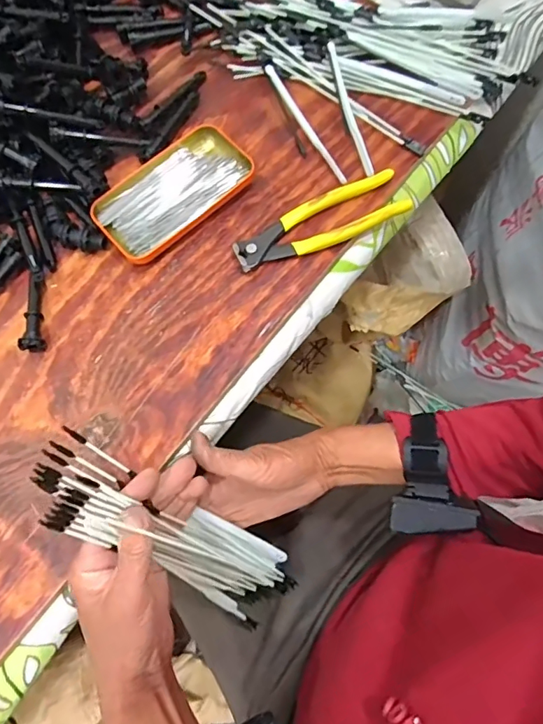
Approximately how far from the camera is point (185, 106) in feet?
1.56

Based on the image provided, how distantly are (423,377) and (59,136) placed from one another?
68.4cm

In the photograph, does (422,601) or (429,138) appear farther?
(429,138)

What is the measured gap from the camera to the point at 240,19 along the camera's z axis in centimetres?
48.2

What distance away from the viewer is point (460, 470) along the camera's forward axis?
388 millimetres

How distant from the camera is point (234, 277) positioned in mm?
432

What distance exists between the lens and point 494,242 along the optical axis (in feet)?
2.32

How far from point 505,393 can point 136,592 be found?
0.66 metres

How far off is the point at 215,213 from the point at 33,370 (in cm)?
21.2

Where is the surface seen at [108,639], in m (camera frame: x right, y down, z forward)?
(-0.108, 0.183, 0.320)

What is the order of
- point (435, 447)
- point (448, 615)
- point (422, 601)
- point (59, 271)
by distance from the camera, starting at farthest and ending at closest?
point (59, 271), point (435, 447), point (422, 601), point (448, 615)

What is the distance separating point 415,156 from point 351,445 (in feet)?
0.93

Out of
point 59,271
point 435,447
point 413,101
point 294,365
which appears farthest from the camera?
point 294,365

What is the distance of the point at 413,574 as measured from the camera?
0.40 meters

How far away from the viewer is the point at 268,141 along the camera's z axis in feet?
1.55

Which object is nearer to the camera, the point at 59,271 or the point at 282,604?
the point at 59,271

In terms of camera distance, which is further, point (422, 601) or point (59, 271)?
point (59, 271)

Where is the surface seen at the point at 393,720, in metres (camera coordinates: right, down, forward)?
(0.066, 0.192, 0.261)

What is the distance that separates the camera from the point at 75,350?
1.361 feet

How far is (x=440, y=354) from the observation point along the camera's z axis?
0.82 m

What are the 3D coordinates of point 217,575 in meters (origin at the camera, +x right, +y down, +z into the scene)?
(-0.048, 0.190, 0.431)

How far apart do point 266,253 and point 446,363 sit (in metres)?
0.49

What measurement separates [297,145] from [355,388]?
543mm
